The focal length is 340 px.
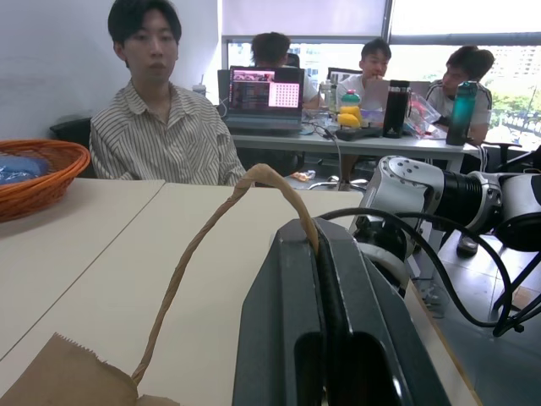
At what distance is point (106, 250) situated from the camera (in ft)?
1.59

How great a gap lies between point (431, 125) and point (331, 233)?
4.986ft

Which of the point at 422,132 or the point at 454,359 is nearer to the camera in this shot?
the point at 454,359

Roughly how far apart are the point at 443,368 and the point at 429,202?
0.16 m

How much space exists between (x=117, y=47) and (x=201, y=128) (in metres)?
0.31

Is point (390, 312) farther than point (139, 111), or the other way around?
point (139, 111)

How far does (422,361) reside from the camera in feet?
0.19

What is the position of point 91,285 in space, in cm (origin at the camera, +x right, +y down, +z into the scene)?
(-22.8, 10.2, 41.3)

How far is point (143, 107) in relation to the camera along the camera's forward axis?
0.93 metres

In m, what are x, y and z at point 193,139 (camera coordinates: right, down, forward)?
(-0.246, -0.198, 1.020)

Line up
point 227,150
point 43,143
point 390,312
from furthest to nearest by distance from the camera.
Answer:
point 227,150, point 43,143, point 390,312

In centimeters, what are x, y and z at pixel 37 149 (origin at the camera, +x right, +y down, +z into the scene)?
(-53.7, -12.6, 74.6)

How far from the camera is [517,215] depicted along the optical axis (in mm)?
318

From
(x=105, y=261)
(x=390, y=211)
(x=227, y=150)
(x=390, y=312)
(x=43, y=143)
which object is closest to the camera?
(x=390, y=312)

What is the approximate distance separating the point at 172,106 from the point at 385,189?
0.82m

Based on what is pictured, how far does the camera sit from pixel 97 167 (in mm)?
904

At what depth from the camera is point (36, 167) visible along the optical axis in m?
0.61

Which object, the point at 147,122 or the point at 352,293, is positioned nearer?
the point at 352,293

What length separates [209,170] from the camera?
1.05 metres

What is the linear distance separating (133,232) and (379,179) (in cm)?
39.6

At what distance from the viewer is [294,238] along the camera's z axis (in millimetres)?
80

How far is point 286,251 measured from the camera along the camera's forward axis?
75 millimetres

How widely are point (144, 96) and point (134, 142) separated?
0.14 meters
